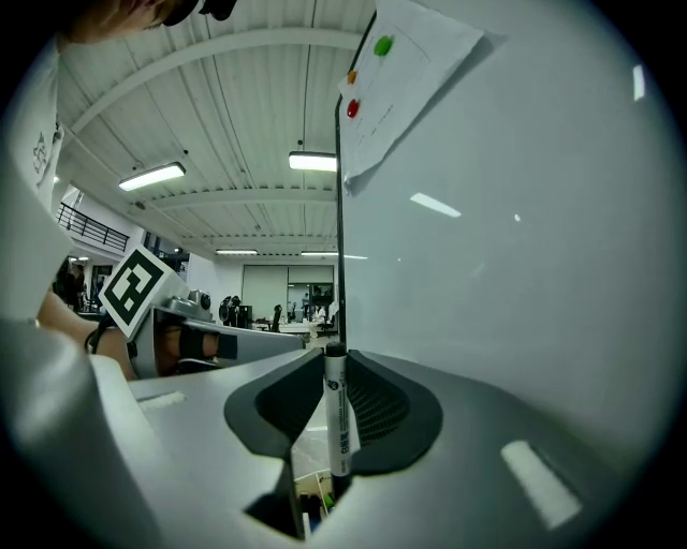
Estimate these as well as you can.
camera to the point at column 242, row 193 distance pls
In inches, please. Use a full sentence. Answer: From where the picture was taken, the point at column 242, row 193 is about 81.7 inches away.
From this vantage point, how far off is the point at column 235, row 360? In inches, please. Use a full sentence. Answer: The range from the camera to the point at column 235, row 360 is 4.6 inches.
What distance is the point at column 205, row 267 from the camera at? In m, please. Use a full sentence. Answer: Along the camera's viewing axis, the point at column 205, row 267 is 4.423 meters out.
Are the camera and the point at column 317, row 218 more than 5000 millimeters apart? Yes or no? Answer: No
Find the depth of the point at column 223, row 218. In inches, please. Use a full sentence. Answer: The distance from the camera to the point at column 223, row 218 is 111.5 inches.
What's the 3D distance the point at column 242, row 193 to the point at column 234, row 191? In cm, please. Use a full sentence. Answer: Measured in 3D, the distance from the point at column 242, row 193 to the point at column 234, row 191 is 13.8 centimeters.
